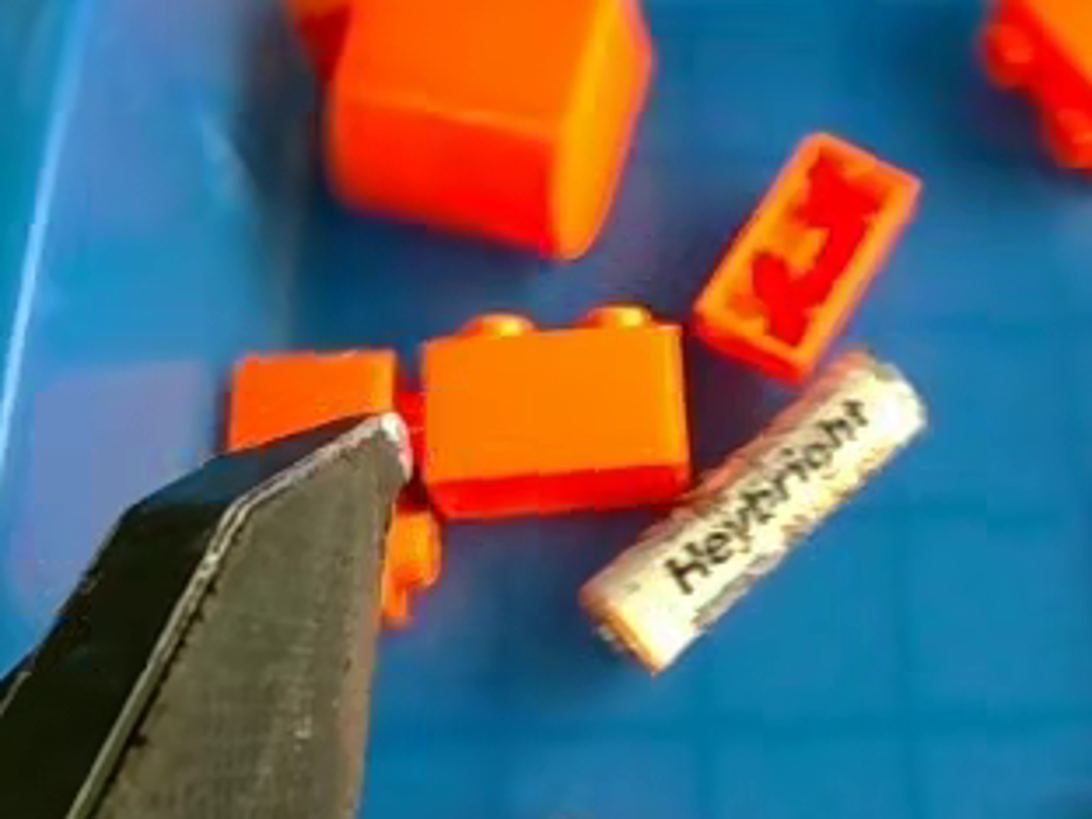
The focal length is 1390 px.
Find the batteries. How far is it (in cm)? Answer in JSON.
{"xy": [754, 509], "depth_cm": 16.4}
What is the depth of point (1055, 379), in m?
0.18
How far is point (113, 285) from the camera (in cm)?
14.0
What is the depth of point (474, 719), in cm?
16.6
